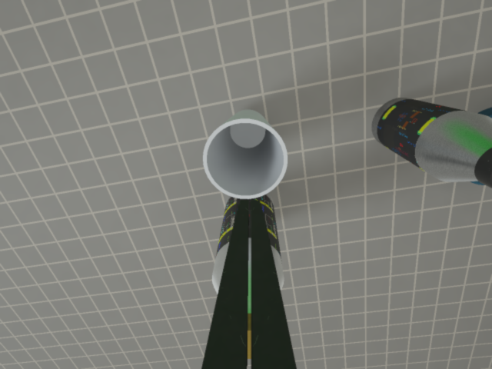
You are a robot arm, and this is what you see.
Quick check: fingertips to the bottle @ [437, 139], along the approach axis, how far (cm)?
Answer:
Approx. 8.5 centimetres
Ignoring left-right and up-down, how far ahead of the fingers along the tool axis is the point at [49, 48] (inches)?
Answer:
Approx. 7.7 inches
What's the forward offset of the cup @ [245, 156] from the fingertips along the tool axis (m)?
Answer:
Approx. 0.166 metres
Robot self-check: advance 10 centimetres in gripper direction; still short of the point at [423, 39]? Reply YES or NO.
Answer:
YES
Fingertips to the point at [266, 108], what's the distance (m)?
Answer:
Approx. 0.196 metres
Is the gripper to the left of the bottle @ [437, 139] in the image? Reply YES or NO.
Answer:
YES
